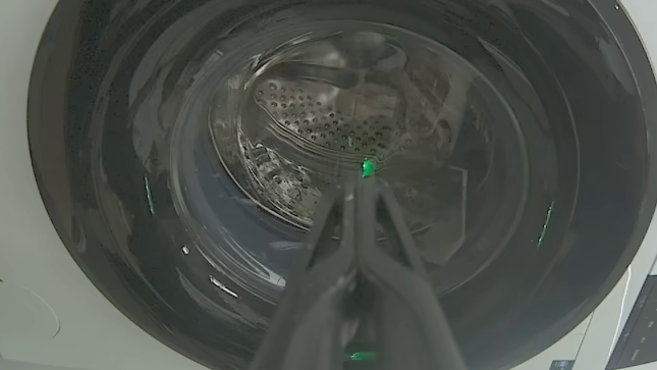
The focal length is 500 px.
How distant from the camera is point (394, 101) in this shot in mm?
445

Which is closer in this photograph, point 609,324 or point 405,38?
point 405,38

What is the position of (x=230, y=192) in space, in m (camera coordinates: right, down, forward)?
(-0.099, 0.006, 0.526)

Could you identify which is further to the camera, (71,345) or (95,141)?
(71,345)

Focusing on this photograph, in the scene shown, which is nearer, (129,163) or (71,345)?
(129,163)

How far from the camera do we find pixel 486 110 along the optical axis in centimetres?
39.5

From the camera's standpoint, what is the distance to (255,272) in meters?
0.542

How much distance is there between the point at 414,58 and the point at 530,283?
23.1 centimetres

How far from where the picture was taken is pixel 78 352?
65.8 cm

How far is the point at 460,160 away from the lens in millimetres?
448

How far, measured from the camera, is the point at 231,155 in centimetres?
50.4

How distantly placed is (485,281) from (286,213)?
0.217m

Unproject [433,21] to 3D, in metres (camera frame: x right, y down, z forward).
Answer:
(0.074, -0.115, 0.345)

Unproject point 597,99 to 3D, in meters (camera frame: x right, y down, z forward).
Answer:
(0.195, -0.062, 0.347)

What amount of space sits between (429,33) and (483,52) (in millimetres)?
42

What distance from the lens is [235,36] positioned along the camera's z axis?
1.247 feet

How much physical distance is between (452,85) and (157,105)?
24.2cm

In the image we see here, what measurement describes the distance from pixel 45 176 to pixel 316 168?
24.0cm

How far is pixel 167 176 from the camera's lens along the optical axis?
0.469 meters

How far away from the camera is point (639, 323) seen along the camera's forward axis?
1.780 ft

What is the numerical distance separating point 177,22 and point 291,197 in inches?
8.89
